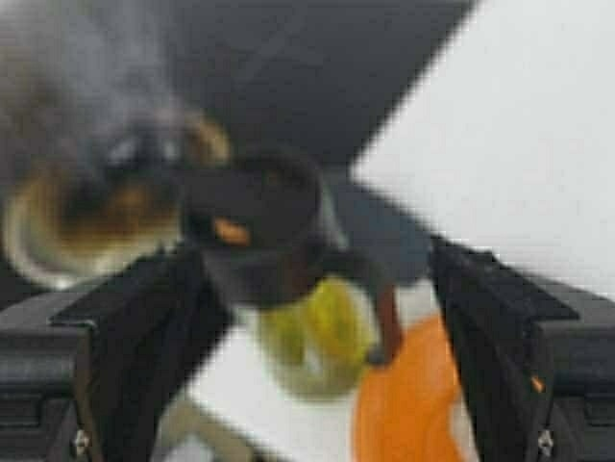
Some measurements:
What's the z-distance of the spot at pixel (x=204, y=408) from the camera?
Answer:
15.2 in.
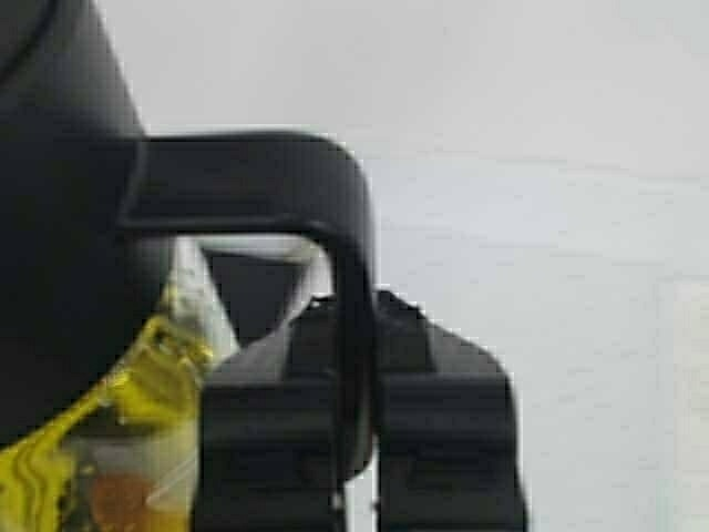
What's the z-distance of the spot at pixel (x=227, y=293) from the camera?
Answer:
23.0 in.
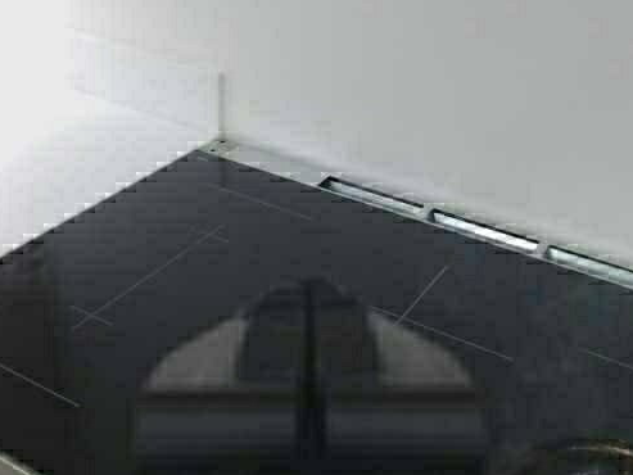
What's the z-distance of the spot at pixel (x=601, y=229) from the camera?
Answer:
34.4 in.
